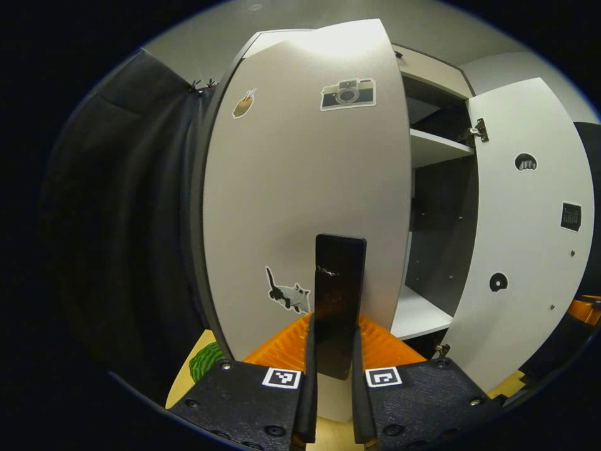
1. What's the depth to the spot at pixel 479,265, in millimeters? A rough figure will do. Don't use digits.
Two hundred sixty-one millimetres
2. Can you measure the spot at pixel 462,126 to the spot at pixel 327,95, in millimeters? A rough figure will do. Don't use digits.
Three hundred sixty-six millimetres
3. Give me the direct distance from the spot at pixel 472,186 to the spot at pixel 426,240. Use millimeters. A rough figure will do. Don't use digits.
Two hundred fourteen millimetres
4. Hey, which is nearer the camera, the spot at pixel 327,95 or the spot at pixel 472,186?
The spot at pixel 327,95
